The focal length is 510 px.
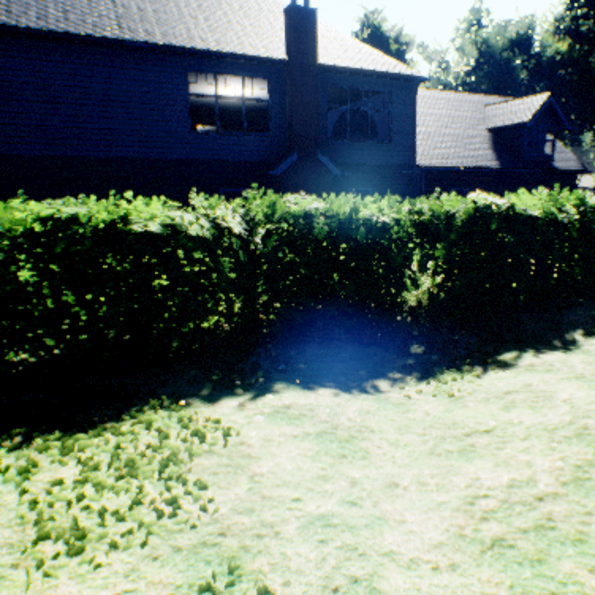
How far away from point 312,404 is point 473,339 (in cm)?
428

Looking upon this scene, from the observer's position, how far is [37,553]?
3723mm

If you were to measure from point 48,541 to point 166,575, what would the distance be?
103cm

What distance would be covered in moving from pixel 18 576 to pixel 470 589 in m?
2.95

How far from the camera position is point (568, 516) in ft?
13.3

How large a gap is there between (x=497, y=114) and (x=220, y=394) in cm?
2331

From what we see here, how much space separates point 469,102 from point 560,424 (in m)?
24.4

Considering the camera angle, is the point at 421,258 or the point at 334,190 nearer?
the point at 421,258

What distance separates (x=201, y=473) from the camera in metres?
4.69

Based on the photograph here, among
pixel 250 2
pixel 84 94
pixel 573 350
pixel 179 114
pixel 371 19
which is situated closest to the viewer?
pixel 573 350

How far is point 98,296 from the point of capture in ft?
24.1

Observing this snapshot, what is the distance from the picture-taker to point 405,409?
6.23m

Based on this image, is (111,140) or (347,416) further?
(111,140)

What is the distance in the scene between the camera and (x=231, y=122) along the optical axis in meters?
30.6

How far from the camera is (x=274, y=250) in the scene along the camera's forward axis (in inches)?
324

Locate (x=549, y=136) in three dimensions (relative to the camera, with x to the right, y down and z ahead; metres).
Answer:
(12.51, -7.98, 23.50)

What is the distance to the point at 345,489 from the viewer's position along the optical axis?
172 inches

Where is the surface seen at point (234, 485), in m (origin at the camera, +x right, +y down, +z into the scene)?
(-0.51, 1.58, 4.48)

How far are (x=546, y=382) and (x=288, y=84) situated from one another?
14228 mm

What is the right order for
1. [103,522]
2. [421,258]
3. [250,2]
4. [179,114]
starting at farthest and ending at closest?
[250,2]
[179,114]
[421,258]
[103,522]

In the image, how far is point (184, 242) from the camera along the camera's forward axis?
24.8 feet

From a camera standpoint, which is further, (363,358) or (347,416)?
(363,358)

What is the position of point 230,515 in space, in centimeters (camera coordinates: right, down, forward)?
(-50, 166, 408)
